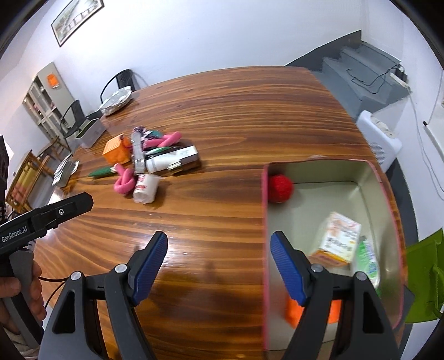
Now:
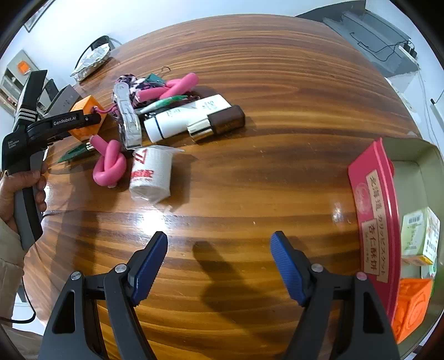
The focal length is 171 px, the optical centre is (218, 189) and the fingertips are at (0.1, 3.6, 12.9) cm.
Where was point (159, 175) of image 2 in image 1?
[149, 189]
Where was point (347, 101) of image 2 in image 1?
[285, 142]
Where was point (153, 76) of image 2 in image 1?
[155, 132]
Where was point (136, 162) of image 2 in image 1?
[138, 181]
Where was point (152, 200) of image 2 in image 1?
[143, 201]
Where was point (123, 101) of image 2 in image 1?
[136, 145]
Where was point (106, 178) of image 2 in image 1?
[122, 189]
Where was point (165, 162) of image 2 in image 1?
[153, 183]
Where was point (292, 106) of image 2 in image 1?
[236, 152]
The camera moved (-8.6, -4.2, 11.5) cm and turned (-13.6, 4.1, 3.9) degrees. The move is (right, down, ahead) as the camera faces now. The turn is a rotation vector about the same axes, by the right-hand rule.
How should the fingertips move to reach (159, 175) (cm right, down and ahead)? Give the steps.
Same point in image 1: (149, 189)
Lens distortion: too large to triangulate
Depth ≈ 13.7 cm
Right of the camera ≈ -4.9 cm
Down from the camera ≈ -1.1 cm
Offset = (right, down, depth) - fingertips = (-4.9, -1.1, 13.7) - (0.1, 3.6, 12.9) = (-5.0, -4.7, 0.8) cm
Would the fingertips close on that exact spot? no
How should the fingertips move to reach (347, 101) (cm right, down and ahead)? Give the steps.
Same point in image 1: (285, 142)
Lens distortion: too large to triangulate
Depth ≈ 16.9 cm
Right of the camera ≈ 18.6 cm
Down from the camera ≈ -12.7 cm
Offset = (right, down, depth) - fingertips = (18.6, -12.7, 16.9) - (0.1, 3.6, 12.9) = (18.5, -16.3, 4.0) cm
Would the fingertips close on that exact spot? no
